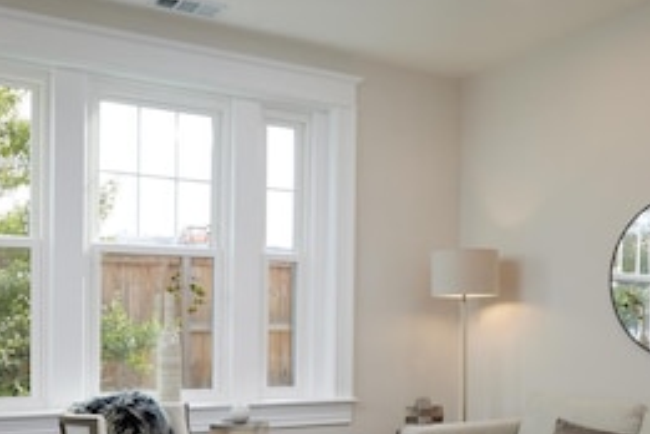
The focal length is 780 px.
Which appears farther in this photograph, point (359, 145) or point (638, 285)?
point (359, 145)

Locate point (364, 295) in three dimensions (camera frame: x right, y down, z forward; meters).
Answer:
(0.24, 0.49, 4.65)

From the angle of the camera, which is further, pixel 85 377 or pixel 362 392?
pixel 362 392

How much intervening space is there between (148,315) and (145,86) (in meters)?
1.20

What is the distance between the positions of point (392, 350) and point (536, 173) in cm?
134

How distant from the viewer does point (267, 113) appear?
181 inches

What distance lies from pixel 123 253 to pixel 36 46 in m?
1.06

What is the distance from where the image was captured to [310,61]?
462 centimetres

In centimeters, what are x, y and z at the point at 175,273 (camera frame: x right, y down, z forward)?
(-81, 32, 422)

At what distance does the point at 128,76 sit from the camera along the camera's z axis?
4123 mm

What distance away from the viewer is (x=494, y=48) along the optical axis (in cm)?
460

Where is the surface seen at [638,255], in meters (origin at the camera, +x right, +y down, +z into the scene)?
(1.53, 0.20, 3.80)

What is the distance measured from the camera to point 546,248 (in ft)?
14.2

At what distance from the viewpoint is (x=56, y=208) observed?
3.86 m

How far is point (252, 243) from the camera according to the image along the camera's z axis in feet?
14.4

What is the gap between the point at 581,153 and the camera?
4209mm

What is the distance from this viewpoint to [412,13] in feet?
13.5

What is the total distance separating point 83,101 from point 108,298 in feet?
3.25

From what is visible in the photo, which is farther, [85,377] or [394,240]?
[394,240]

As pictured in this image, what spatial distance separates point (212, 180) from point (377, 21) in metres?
1.22

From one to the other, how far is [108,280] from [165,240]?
0.38 m
